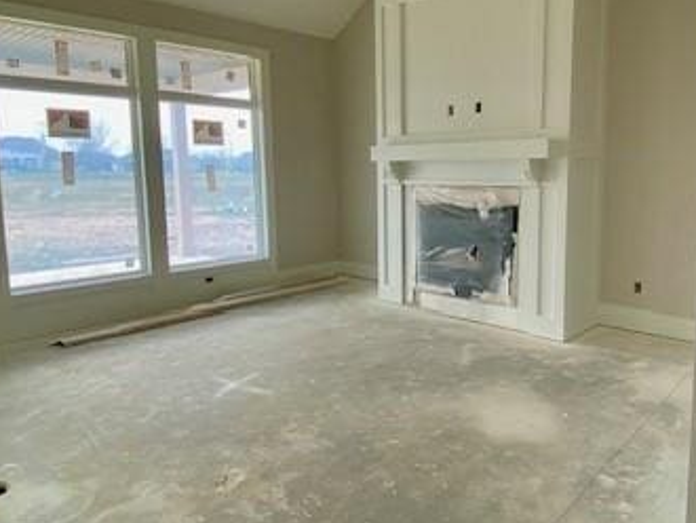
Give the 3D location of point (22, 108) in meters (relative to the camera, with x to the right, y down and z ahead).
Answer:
(-2.37, -1.15, 4.37)

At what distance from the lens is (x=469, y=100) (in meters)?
4.24

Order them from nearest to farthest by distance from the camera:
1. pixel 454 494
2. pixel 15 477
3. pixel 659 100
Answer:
pixel 454 494 < pixel 15 477 < pixel 659 100

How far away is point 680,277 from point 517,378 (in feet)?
5.10

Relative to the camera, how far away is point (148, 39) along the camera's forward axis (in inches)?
190

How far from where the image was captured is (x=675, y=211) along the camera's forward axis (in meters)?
3.70

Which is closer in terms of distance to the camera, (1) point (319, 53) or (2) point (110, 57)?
(2) point (110, 57)

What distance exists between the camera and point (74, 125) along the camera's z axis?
4.60m

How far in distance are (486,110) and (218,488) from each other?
3154mm

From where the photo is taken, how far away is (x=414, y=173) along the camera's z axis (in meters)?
4.77

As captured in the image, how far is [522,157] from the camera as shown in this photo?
3.81 metres

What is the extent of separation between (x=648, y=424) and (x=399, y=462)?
1264 millimetres

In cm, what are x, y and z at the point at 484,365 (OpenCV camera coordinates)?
(89, 66, 350)

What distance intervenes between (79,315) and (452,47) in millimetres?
3645

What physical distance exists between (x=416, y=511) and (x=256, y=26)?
4.83m

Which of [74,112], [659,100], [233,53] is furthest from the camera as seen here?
[233,53]

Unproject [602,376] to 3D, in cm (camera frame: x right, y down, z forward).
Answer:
(154, 69, 322)

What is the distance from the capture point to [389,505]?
2185 millimetres

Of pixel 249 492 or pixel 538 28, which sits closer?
pixel 249 492

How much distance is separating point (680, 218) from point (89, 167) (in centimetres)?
457

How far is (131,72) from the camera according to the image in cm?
481

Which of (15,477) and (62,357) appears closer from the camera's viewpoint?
(15,477)

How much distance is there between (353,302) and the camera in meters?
5.25
